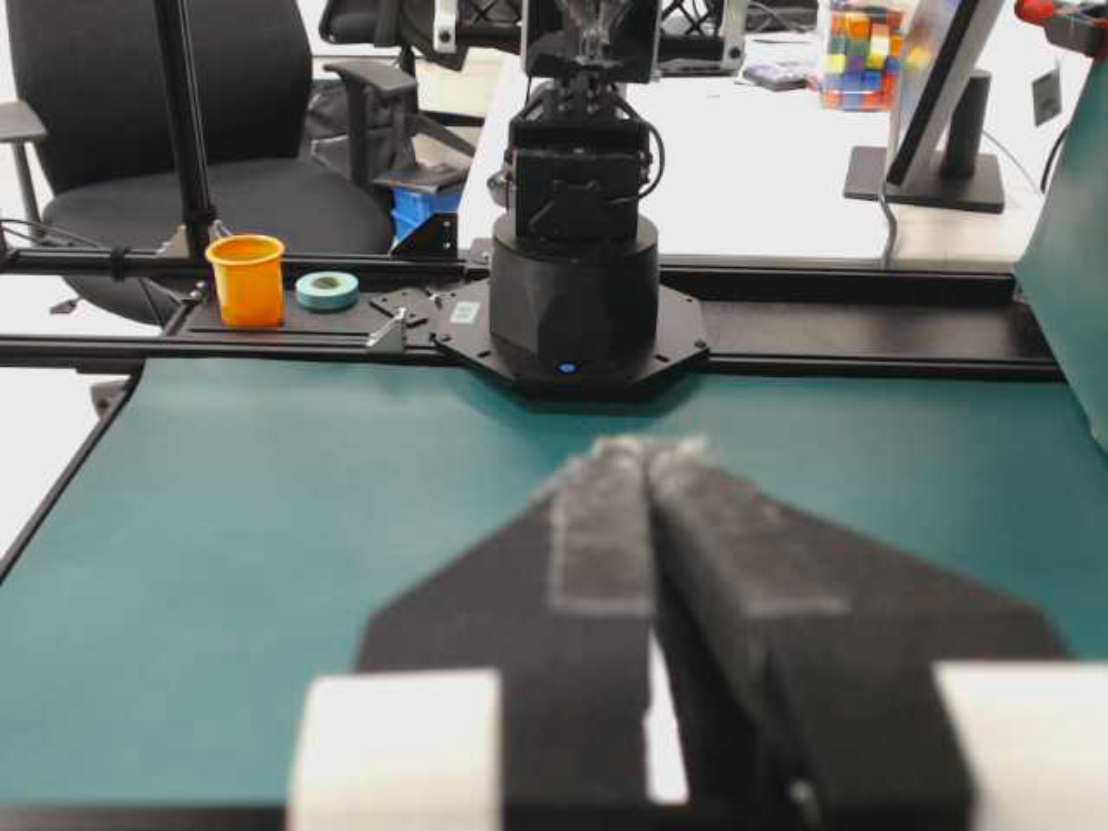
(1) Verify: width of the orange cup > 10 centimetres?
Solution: nope
